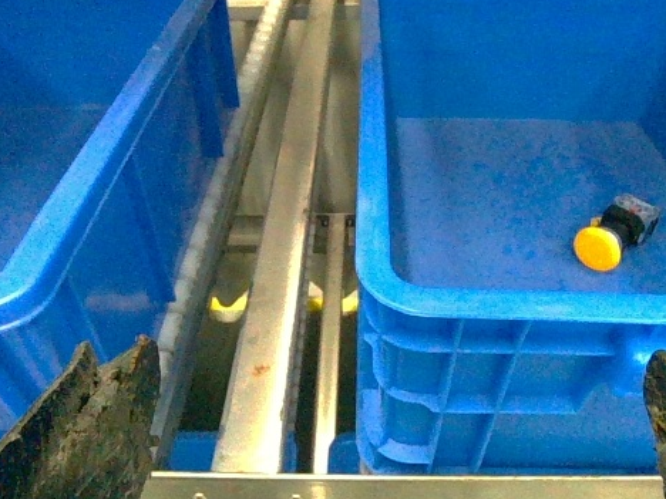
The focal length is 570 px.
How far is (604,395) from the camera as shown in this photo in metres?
0.266

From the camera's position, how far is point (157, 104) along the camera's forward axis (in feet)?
1.237

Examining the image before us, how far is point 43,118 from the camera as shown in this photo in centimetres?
69.0

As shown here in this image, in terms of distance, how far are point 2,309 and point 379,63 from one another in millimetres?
299

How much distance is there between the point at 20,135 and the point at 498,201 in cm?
54.0

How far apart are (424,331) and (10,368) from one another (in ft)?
0.651

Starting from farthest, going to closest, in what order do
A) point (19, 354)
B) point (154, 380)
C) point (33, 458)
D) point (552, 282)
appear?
point (552, 282), point (19, 354), point (154, 380), point (33, 458)

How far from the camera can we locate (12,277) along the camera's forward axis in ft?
0.792

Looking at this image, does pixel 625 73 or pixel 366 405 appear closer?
pixel 366 405

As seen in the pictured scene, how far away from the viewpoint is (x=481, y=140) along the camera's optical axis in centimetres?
62.9

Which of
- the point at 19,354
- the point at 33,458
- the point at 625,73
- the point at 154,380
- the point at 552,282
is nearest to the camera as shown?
the point at 33,458

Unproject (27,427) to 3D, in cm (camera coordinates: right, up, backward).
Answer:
(-4.1, -2.4, -7.8)

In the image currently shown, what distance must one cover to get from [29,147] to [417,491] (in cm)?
56.5

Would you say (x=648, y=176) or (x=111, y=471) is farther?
(x=648, y=176)

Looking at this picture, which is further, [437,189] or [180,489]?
[437,189]

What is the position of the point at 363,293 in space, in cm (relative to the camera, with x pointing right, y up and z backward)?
(1.4, -1.9, -24.8)

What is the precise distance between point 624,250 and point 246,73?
1.585ft

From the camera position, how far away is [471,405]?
0.895ft

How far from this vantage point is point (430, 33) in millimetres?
607

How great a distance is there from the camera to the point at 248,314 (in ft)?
1.422

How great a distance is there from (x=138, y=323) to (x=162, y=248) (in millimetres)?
62

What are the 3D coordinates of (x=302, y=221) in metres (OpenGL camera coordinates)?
(-0.027, 0.026, -0.509)

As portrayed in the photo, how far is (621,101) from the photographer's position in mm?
626
